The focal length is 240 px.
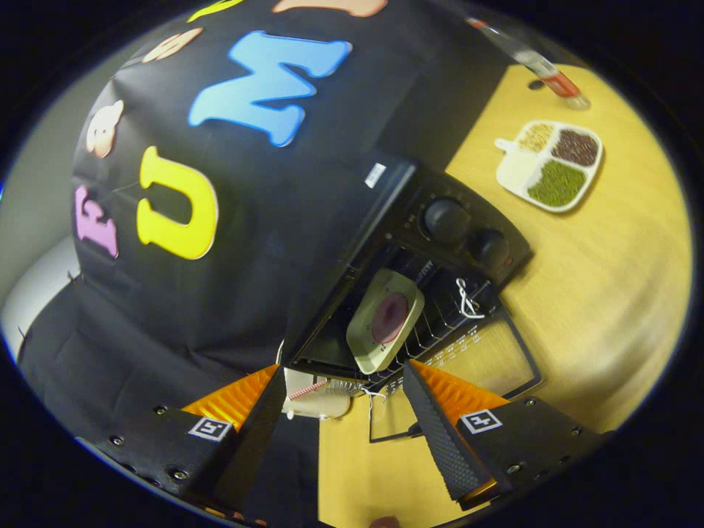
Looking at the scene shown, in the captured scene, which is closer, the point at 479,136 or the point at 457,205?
the point at 457,205

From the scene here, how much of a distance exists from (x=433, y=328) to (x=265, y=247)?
1.688 ft

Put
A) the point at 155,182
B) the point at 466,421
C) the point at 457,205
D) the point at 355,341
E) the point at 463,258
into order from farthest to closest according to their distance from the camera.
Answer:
the point at 155,182 → the point at 355,341 → the point at 463,258 → the point at 457,205 → the point at 466,421

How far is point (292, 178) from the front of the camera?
0.52 metres

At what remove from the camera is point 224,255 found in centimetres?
60.7

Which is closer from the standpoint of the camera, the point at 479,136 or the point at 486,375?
the point at 486,375

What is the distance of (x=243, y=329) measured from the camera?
2.236 ft

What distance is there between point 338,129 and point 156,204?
59.2 cm

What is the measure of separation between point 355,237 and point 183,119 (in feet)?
2.19

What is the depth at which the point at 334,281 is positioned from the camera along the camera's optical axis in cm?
22.8

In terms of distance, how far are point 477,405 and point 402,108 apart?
1.562 feet

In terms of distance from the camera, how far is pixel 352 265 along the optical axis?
0.21m

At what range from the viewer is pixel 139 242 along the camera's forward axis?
1.839 ft

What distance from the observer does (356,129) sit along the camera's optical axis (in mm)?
430

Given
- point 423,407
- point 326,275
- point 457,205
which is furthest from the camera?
point 326,275

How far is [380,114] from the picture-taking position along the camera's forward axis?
0.39 metres

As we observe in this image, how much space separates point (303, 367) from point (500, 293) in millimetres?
289

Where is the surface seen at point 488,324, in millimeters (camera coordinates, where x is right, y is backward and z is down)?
(145, -211, 71)

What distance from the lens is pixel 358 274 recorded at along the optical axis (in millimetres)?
214

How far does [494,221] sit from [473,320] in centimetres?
11.8

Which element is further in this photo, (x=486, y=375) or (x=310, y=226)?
(x=310, y=226)

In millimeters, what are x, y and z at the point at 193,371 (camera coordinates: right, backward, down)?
(-653, -721, 509)

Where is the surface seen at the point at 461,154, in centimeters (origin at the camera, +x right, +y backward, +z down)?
(23.1, -40.3, -25.8)
